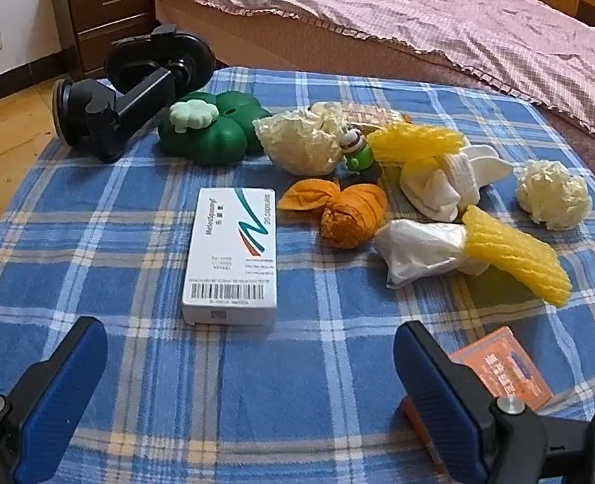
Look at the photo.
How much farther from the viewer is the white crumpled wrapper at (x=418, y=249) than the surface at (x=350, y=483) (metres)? 0.069 m.
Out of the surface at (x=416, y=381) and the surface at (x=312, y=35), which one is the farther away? The surface at (x=312, y=35).
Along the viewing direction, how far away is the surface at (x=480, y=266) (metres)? 0.231 m.
